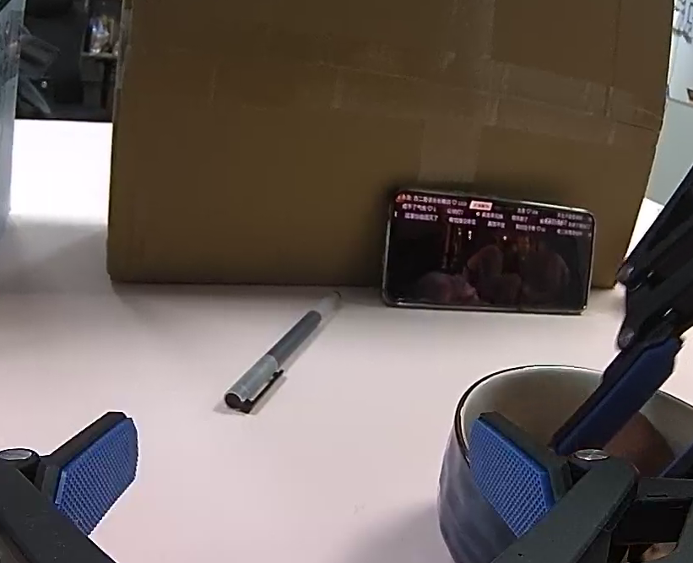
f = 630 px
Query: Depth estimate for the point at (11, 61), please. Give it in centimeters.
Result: 33 cm
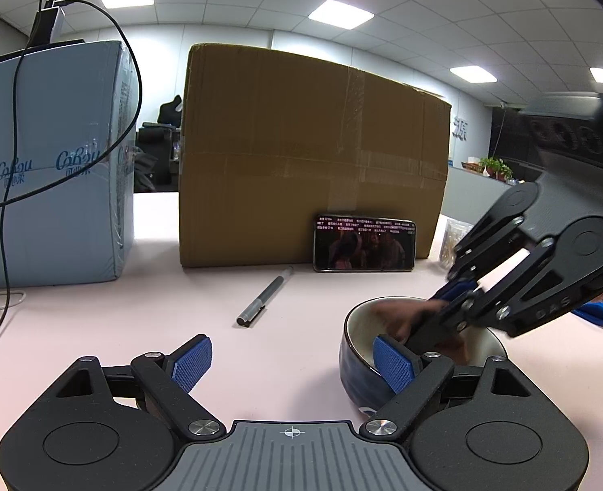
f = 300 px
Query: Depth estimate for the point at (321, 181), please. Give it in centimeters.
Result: 38 cm
